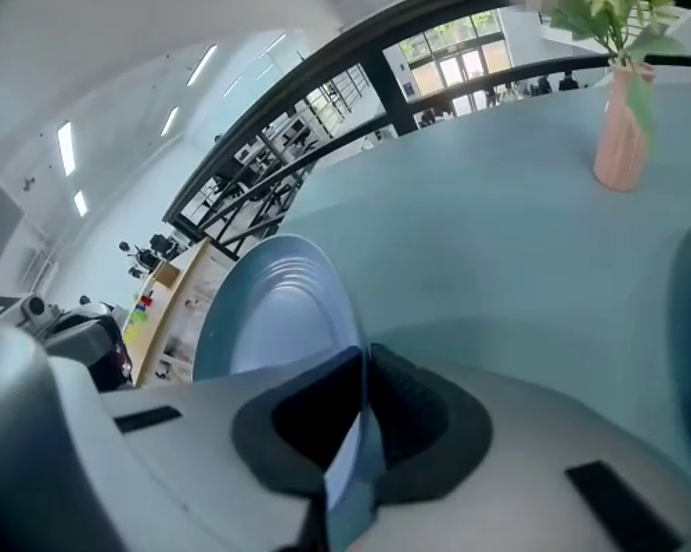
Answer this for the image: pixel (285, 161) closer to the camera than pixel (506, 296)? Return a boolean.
False
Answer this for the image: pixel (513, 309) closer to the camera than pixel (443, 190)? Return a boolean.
True
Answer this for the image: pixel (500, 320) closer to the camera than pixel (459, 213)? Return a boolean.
True
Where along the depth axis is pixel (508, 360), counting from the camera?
Approximately 131 mm
